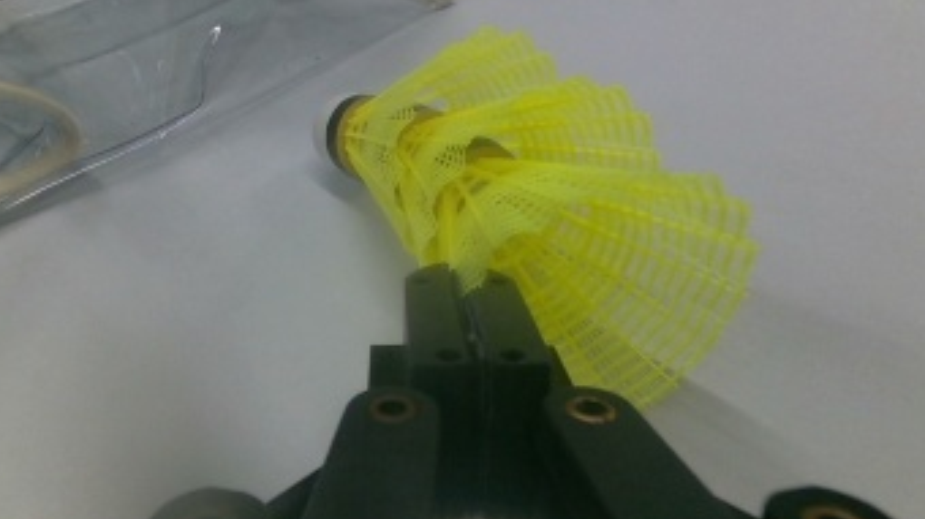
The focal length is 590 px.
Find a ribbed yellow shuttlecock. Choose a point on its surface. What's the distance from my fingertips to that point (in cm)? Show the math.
Where the fingertips would meet: at (448, 311), depth ≈ 11.2 cm
Ribbed yellow shuttlecock: at (501, 156), depth ≈ 13.9 cm
Ahead = object depth - fingertip depth = 13.9 - 11.2 = 2.7 cm
Right of the fingertips ≈ 1.5 cm
Down from the fingertips ≈ -3.5 cm
Total distance = sqrt(ahead^2 + right^2 + down^2) = sqrt(2.7^2 + 1.5^2 + (-3.5)^2) = 4.7 cm
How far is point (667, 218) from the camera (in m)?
0.142
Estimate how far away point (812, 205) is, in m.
0.166
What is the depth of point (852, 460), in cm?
11.9
